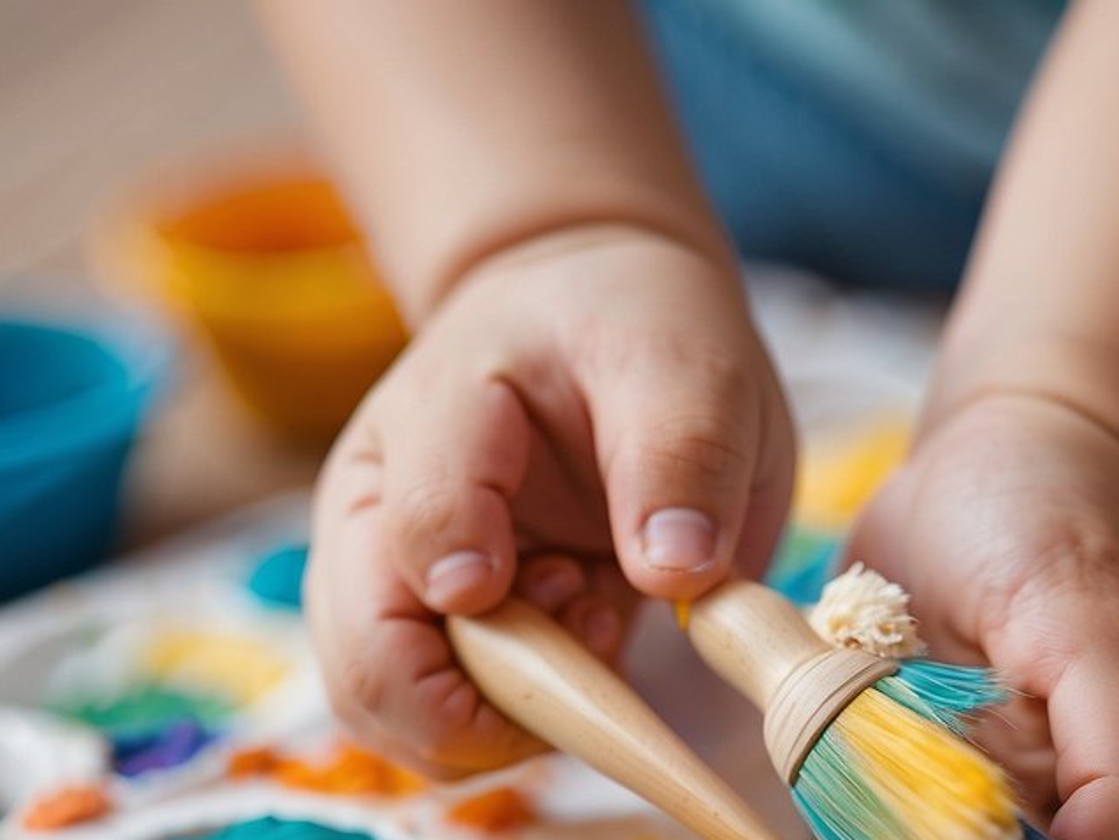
Prompt: Along the viewing direction, how far away is the yellow plastic cup located at (264, 289)?
Response: The depth is 0.664 m.

Prompt: What's the camera's distance to the paintbrush located at (909, 791)?
Response: Depth: 0.397 m.

Prompt: From where the camera stands, is pixel (461, 586) or pixel (213, 448) closer?
Response: Pixel (461, 586), by the look of it.

Prompt: What's the depth of pixel (505, 334) in this frame?
Response: About 0.457 m from the camera.

Prompt: How far off is pixel (461, 586) from the paintbrush located at (909, 791)?
Response: Looks like 0.075 m.

